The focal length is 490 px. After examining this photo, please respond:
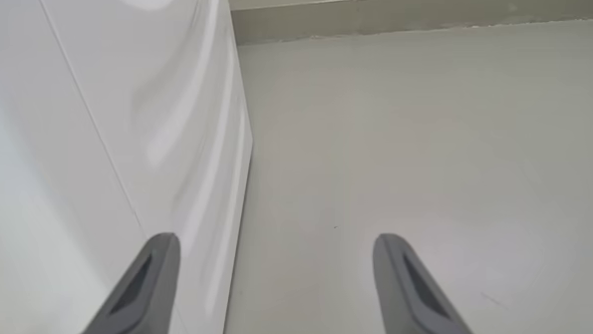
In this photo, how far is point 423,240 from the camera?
0.637m

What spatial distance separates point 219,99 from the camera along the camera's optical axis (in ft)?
1.858

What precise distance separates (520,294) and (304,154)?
37.1 cm

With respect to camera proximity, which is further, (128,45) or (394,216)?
(394,216)

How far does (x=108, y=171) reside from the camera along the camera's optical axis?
0.273 m

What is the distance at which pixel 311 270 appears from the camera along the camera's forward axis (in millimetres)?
613

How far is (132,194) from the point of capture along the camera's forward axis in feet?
0.994

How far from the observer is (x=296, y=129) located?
0.842 m

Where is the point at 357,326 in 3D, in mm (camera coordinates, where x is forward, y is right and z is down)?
(548, 68, 182)

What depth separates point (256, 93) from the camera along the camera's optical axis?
0.938m

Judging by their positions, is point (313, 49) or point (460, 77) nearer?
point (460, 77)

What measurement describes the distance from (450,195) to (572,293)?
19.6 centimetres

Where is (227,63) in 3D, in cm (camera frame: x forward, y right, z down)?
(62.3, -8.8, -12.9)

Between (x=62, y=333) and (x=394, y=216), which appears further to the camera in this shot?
(x=394, y=216)

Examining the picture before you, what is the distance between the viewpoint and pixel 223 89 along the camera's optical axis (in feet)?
1.940

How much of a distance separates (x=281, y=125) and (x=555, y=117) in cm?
44.0

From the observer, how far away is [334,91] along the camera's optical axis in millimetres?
923

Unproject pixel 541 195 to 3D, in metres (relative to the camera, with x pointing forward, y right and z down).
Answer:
(0.683, 0.331, 0.041)

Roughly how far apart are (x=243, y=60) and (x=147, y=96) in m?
0.726

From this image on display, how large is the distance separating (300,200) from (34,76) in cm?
52.0

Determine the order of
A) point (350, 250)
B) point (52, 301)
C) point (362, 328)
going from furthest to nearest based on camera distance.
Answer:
point (350, 250) > point (362, 328) > point (52, 301)

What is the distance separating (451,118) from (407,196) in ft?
0.673

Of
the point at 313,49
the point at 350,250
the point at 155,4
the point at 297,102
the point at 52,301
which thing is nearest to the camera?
the point at 52,301
